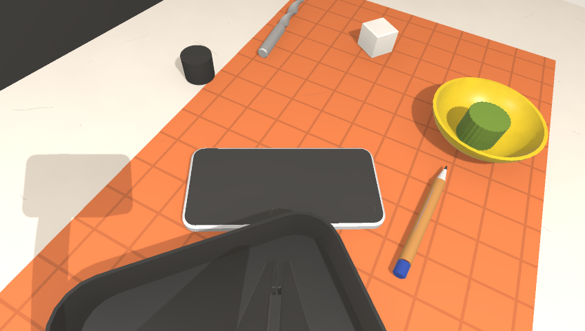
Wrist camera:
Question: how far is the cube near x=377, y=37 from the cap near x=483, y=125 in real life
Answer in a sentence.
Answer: The distance of the cap near x=483, y=125 from the cube near x=377, y=37 is about 0.139 m.

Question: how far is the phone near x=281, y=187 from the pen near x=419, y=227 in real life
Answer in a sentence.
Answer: The distance of the pen near x=419, y=227 from the phone near x=281, y=187 is about 0.106 m.

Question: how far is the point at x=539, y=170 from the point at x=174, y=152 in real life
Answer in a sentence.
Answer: The distance of the point at x=174, y=152 from the point at x=539, y=170 is about 0.315 m.

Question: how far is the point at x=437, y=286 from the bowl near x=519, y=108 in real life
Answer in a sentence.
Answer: The distance of the bowl near x=519, y=108 from the point at x=437, y=286 is about 0.191 m.

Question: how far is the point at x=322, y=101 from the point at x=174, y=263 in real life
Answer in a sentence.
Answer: The distance of the point at x=174, y=263 from the point at x=322, y=101 is about 0.199 m.

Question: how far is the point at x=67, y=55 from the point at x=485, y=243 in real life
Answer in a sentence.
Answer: The distance of the point at x=485, y=243 from the point at x=67, y=55 is about 0.423 m.

